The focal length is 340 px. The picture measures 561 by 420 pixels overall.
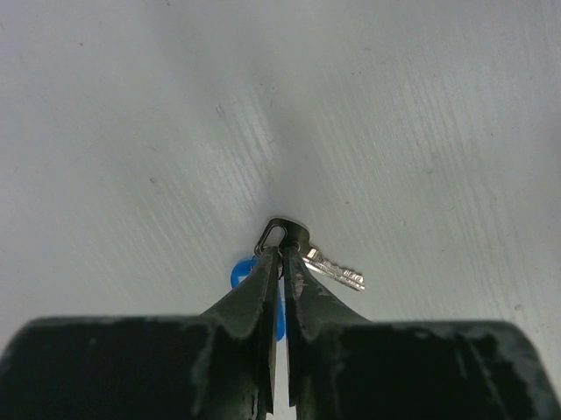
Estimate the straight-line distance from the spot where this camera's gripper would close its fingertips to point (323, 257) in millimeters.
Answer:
19

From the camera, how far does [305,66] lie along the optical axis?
0.405 ft

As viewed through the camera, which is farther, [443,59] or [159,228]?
[159,228]

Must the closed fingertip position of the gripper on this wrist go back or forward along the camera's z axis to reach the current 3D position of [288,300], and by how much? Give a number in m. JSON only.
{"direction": "back", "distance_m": 0.059}

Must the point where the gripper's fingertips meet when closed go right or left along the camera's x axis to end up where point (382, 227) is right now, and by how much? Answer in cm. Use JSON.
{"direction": "right", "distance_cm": 4.3}

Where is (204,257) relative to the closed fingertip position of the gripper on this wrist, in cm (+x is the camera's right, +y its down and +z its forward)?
(-3.5, 0.3, 0.8)

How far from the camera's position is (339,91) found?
125 mm

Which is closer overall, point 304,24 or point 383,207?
point 304,24

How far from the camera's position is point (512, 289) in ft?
0.481

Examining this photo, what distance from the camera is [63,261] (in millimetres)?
167

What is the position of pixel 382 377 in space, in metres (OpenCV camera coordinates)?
(0.009, 0.015, 0.030)

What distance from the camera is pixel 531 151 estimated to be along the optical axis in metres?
0.126

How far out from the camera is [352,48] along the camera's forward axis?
0.120 m

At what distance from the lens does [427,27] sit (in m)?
0.115

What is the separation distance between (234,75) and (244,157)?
0.102 ft

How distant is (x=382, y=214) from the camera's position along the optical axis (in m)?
0.141

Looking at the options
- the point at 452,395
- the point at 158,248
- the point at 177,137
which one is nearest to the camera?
the point at 452,395

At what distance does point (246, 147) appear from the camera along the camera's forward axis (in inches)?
5.37

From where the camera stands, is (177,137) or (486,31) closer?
(486,31)

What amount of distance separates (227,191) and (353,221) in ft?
0.179

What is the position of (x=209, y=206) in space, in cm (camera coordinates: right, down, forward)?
(-3.3, -0.1, 14.8)

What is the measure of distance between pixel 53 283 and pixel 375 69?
0.183m

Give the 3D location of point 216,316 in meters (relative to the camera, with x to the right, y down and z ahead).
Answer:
(-0.016, 0.024, 0.077)

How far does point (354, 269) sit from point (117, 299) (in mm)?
119

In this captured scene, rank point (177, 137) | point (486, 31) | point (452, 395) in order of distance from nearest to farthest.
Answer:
point (452, 395), point (486, 31), point (177, 137)

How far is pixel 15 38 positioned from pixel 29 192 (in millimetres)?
65

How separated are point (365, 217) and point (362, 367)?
0.115 metres
